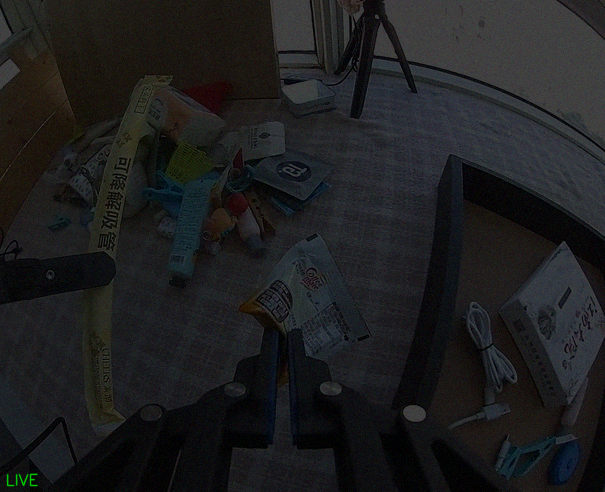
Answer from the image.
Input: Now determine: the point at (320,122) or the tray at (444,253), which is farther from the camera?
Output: The point at (320,122)
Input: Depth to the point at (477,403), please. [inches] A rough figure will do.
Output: Approximately 6 inches
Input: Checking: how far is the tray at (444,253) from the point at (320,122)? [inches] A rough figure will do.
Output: Approximately 10 inches
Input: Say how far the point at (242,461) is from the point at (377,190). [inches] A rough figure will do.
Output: Approximately 11 inches
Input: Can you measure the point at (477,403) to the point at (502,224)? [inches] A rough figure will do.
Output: Approximately 8 inches
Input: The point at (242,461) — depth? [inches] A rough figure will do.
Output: Approximately 6 inches
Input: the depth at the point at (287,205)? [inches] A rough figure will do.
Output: Approximately 11 inches
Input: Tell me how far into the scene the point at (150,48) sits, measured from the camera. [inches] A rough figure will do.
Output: Approximately 13 inches
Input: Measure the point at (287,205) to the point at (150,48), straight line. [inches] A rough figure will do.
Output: Approximately 16 inches
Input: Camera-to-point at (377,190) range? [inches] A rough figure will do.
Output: Approximately 11 inches
